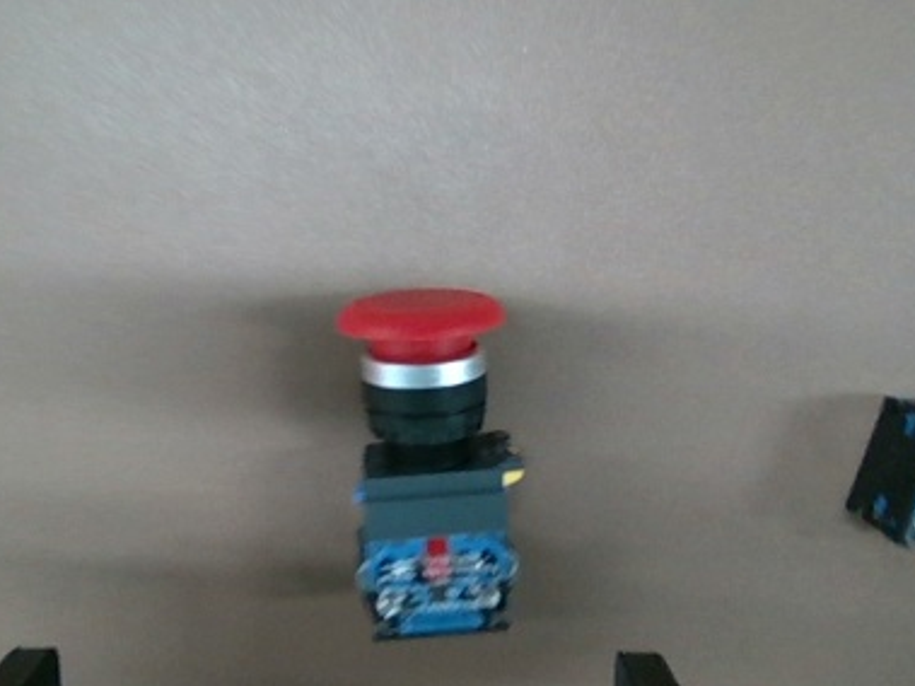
Figure out the length of the red-capped button.
I'd put the red-capped button at 0.035 m.

